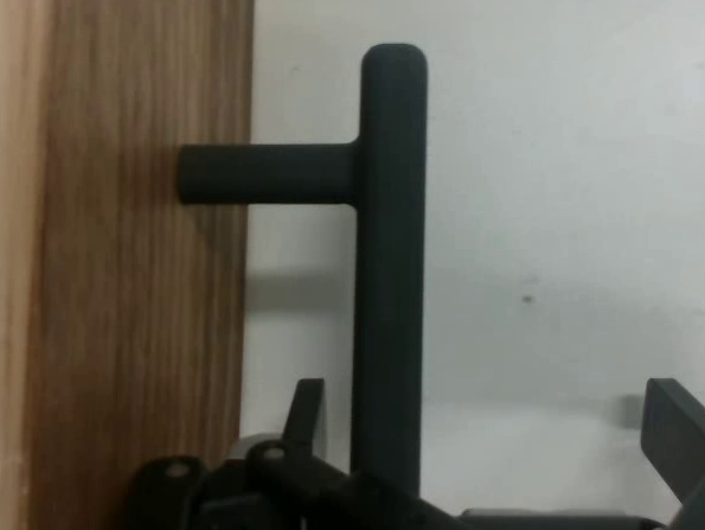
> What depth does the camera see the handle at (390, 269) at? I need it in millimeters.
It's roughly 137 millimeters from the lens.
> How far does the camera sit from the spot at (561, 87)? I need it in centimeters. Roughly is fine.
Roughly 22 centimeters from the viewpoint.
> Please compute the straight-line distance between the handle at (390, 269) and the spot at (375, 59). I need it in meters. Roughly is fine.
Around 0.04 meters, point to point.
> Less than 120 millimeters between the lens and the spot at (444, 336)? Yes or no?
No.
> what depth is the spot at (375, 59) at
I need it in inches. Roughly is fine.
Roughly 5 inches.
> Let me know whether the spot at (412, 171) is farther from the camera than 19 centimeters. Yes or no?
No.
